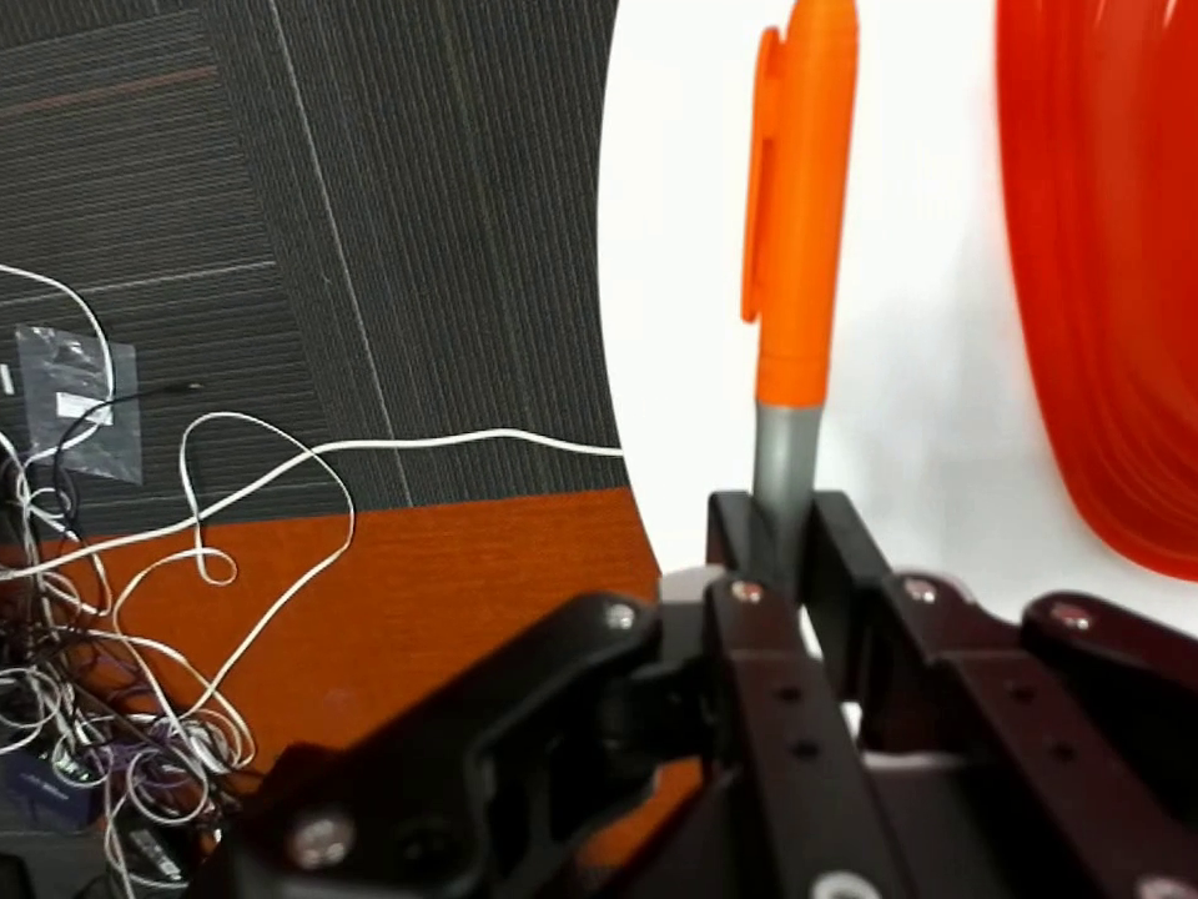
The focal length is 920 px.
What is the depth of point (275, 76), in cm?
99.0
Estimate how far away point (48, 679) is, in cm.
138.4
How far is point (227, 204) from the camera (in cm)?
105.7
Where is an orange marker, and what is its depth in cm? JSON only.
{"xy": [805, 79], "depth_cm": 14.3}
